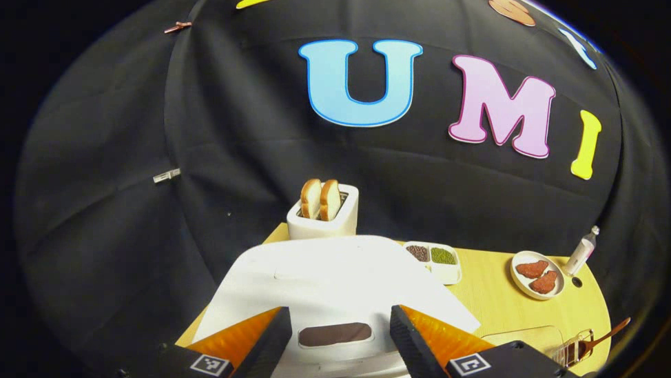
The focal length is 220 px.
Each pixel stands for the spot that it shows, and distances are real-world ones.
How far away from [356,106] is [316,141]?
0.157 meters

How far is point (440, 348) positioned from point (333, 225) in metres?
0.357

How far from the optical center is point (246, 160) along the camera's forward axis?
66.2cm

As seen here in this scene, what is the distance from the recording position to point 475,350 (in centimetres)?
6.3

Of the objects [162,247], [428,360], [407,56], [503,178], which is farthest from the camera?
[162,247]

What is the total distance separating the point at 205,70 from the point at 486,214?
1045mm

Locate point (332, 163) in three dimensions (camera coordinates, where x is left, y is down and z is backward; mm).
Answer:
(9, -82, -625)

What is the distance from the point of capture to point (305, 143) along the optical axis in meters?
0.619

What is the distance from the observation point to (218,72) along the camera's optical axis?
54.4cm

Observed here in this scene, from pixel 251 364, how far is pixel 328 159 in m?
0.589

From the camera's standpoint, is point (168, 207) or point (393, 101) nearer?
point (393, 101)

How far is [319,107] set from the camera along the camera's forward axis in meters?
0.573

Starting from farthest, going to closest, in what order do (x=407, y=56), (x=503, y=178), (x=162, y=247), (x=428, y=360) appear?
1. (x=162, y=247)
2. (x=503, y=178)
3. (x=407, y=56)
4. (x=428, y=360)

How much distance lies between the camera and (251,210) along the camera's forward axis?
727 millimetres

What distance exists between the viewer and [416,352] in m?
0.078

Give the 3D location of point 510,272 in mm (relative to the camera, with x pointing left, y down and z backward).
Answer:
(-491, 242, -426)

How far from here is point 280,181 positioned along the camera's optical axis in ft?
2.177

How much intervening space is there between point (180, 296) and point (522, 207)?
1.323 metres

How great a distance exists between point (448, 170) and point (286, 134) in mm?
473

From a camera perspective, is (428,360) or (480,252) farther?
(480,252)

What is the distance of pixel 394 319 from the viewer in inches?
5.04

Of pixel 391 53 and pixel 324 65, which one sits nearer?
pixel 391 53

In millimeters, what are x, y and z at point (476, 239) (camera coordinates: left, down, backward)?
(-467, 171, -602)
